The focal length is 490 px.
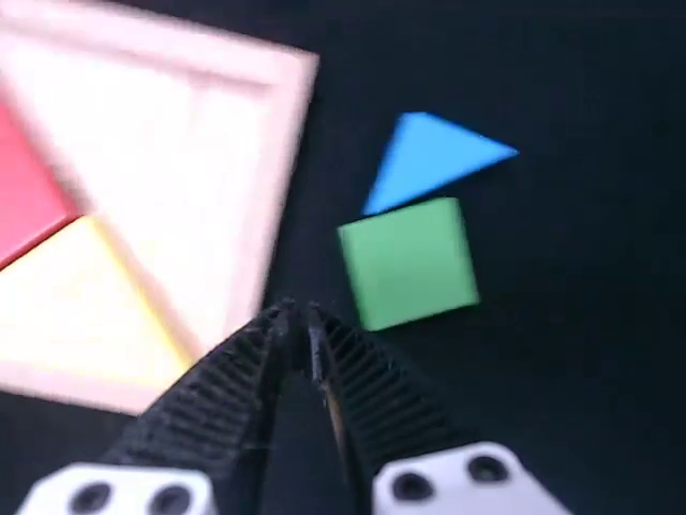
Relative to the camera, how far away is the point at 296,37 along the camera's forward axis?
0.517 ft

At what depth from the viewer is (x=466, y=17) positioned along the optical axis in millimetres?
157

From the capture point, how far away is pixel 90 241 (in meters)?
0.161

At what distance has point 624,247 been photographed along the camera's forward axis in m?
0.165

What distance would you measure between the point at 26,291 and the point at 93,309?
23 millimetres

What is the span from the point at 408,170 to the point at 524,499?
0.342 feet

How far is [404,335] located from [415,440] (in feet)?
0.275

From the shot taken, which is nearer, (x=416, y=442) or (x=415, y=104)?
(x=416, y=442)

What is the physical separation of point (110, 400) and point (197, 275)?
0.053 m

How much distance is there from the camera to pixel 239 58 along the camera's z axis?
0.507 ft

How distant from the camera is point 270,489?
0.569 feet

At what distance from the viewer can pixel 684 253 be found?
0.165m

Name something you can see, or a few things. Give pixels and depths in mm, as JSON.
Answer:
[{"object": "light-blue triangle", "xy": [433, 158], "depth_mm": 155}, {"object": "green square", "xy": [409, 261], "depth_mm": 158}]

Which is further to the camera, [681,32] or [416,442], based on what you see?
[681,32]

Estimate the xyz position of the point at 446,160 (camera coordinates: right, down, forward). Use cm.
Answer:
(3.5, -2.9, 15.5)

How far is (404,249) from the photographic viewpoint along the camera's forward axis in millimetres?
158

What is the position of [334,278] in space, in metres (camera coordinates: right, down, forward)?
(-0.001, 0.010, 0.166)
